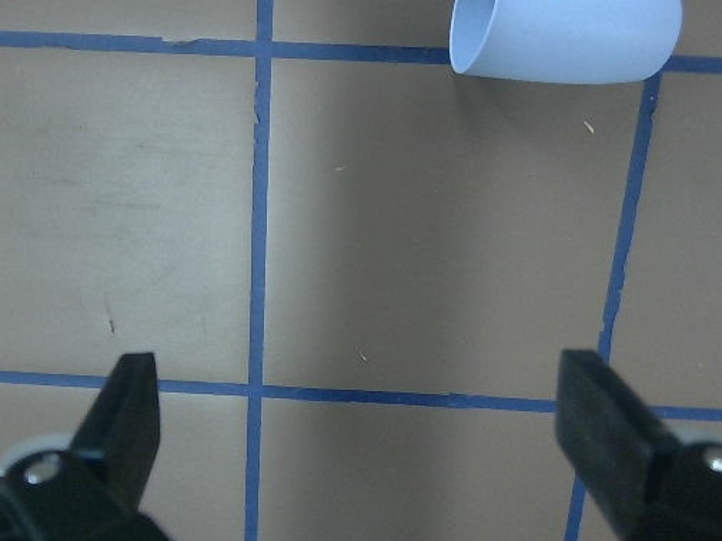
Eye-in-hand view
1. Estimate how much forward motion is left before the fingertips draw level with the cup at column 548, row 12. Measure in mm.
It's 197 millimeters.
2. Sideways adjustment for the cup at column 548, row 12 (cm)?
Looks like 10.3 centimeters right.
